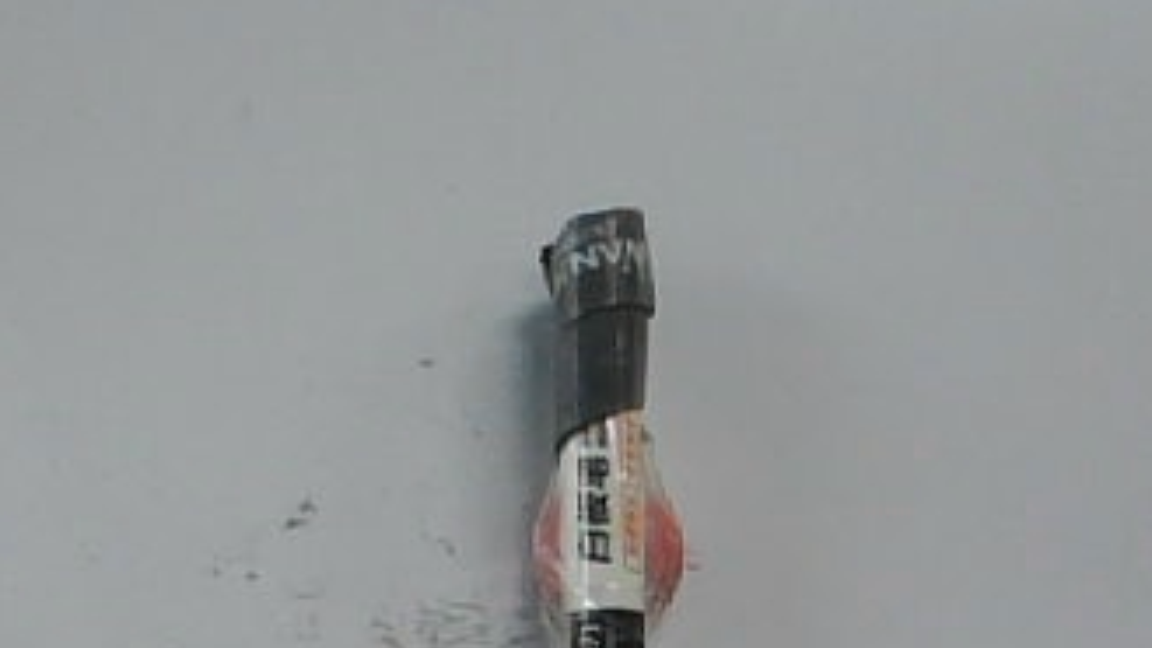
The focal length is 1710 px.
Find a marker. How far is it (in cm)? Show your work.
Position in the image: (611, 537)
Edge pixels: (537, 528), (681, 528)
Size in the image = 681 - 537 = 144 px
Physical size ~ 2.8 cm
Distance = focal length * physical size / size in the image = 1710 * 2.8 / 144 = 33.2 cm
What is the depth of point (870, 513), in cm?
35.0
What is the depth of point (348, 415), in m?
0.359
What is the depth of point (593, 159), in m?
0.370
